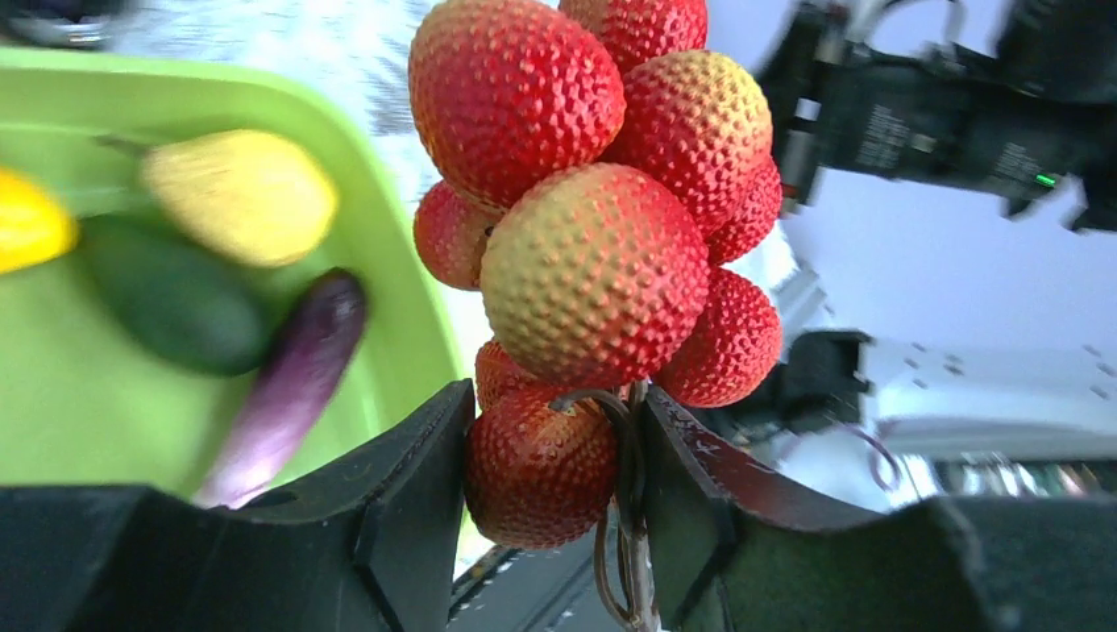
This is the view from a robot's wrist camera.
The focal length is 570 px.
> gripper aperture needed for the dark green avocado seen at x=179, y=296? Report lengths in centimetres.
5.4 centimetres.
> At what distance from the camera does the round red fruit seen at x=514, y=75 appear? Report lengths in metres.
0.091 metres.
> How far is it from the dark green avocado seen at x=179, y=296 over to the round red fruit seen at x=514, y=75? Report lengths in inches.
9.4 inches.
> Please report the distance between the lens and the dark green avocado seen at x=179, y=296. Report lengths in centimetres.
25.9 centimetres.
